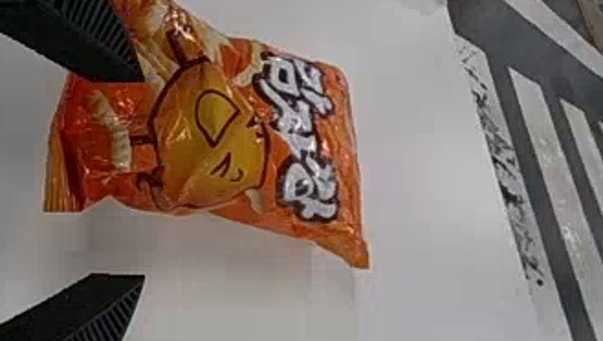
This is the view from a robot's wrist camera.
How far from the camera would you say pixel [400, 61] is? ~0.51 m
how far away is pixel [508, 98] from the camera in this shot ~2.86 m
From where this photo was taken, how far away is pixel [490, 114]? ~2.56 m
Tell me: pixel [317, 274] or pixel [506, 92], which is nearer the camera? Pixel [317, 274]
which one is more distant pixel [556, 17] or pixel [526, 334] Pixel [556, 17]
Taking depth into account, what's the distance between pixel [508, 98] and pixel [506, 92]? ~0.05 m
